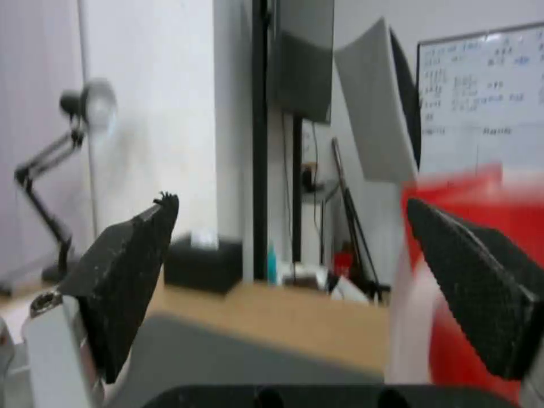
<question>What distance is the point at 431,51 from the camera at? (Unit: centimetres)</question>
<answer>229.5cm</answer>
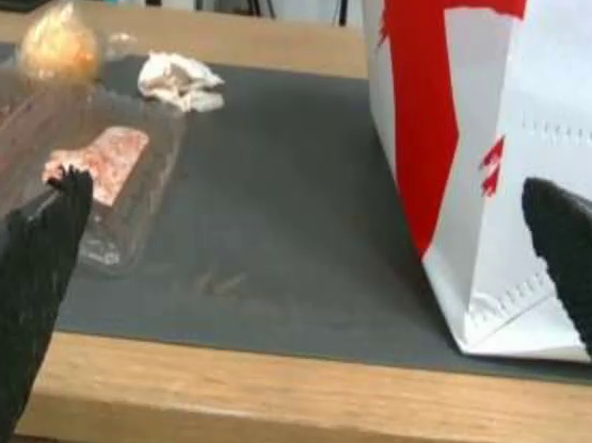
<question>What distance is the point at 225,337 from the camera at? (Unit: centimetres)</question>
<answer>27.7cm</answer>
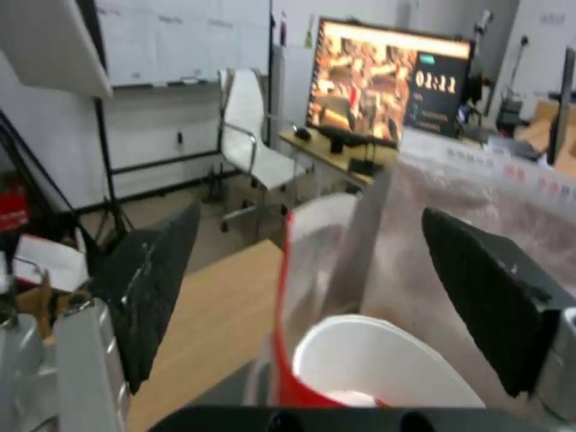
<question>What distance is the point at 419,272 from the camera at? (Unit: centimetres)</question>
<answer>39.1cm</answer>
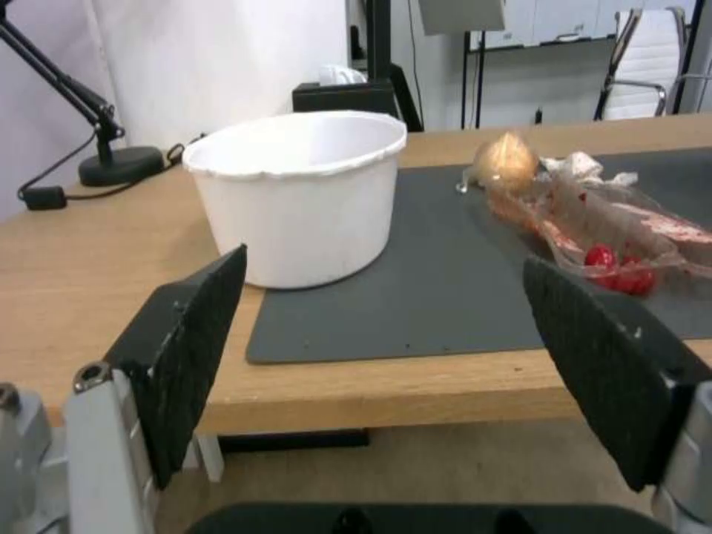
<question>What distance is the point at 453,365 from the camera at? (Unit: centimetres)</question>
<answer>26.5cm</answer>
